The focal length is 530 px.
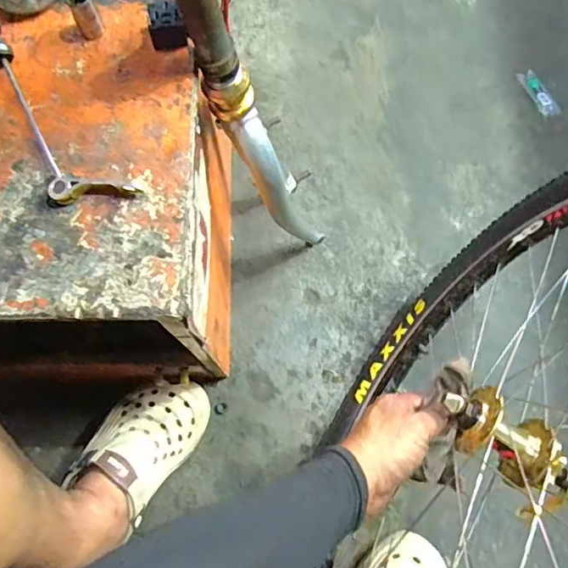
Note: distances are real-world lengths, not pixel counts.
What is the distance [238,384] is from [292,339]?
0.351ft

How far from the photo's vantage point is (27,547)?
50.6 cm

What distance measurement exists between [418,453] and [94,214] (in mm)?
339

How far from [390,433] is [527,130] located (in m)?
0.70

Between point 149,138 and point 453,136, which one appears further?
point 453,136

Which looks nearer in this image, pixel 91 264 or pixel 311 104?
pixel 91 264

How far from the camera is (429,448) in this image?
496 millimetres

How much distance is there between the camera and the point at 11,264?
14.58 inches

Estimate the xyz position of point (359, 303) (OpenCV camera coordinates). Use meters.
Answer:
(0.119, 0.027, 0.858)

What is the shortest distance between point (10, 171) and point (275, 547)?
1.112ft

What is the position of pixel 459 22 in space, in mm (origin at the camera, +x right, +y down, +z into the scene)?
(349, -520, 1007)

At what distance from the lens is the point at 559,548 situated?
81.4 centimetres

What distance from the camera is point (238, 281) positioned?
0.86 metres

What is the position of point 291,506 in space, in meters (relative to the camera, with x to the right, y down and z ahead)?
(0.004, 0.161, 0.407)

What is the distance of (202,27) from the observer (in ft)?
1.21

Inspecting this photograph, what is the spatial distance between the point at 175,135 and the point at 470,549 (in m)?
0.69

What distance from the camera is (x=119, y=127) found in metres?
0.40

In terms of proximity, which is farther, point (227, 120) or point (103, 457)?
point (103, 457)

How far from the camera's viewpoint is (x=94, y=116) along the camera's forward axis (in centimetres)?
40.3

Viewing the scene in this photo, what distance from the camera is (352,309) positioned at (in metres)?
0.85

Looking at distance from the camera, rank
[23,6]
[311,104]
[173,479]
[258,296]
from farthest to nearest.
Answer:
[311,104]
[258,296]
[173,479]
[23,6]

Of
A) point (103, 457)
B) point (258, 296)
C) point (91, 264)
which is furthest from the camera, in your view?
point (258, 296)

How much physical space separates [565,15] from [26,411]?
3.928 ft
